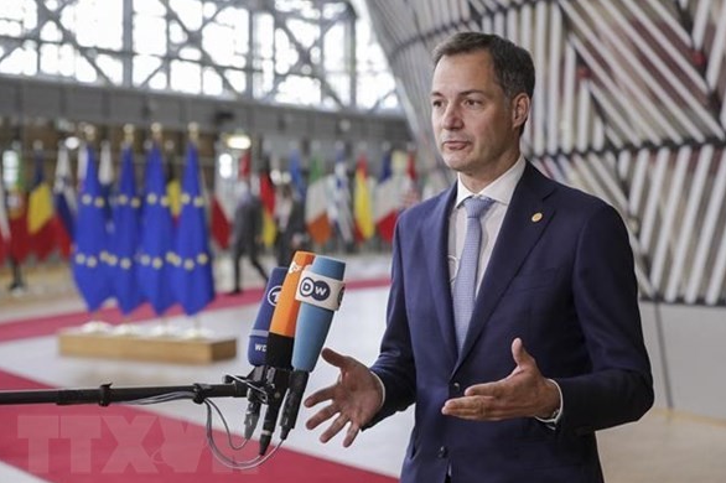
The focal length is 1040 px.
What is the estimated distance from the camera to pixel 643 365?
86.7 inches

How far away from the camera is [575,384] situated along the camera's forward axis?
210 centimetres

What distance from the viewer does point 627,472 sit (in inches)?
276

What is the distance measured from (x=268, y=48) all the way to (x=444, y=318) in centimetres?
3252

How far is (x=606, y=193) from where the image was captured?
30.6 ft

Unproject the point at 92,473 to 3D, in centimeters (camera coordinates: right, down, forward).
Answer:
(-176, 151, 678)

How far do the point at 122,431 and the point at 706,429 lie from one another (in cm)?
469

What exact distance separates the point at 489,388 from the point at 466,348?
1.32 ft

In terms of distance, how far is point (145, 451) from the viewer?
24.3 feet

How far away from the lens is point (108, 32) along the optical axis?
29.2 metres

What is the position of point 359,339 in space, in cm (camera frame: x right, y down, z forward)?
(-4, 129, 1366)

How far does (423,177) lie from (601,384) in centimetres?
3348

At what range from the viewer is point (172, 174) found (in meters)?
14.3

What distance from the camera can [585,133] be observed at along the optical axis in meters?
9.37

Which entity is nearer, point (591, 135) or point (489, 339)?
point (489, 339)

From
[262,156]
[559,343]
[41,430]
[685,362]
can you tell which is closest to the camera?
[559,343]

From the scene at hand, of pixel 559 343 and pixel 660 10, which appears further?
pixel 660 10

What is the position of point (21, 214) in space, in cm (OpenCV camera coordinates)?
(-647, -51, 1975)

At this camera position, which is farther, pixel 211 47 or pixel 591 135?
pixel 211 47

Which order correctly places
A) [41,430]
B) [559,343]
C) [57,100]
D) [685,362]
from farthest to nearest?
[57,100], [685,362], [41,430], [559,343]

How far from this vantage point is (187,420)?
8.42 meters

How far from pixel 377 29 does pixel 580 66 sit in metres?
4.39

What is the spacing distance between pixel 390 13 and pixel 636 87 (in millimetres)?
4055
